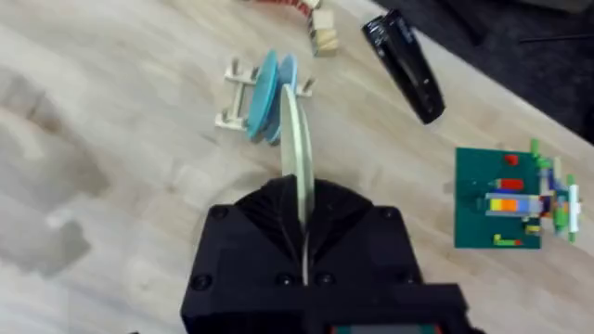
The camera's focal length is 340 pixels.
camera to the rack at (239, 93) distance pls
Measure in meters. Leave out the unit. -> 0.483
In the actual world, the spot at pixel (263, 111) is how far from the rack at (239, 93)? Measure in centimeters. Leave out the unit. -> 10.6
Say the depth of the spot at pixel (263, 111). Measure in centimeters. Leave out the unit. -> 39.5
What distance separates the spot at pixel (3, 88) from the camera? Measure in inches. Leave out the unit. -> 16.9
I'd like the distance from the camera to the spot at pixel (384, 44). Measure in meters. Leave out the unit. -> 0.519
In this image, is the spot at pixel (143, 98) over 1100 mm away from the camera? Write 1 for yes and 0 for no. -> 0
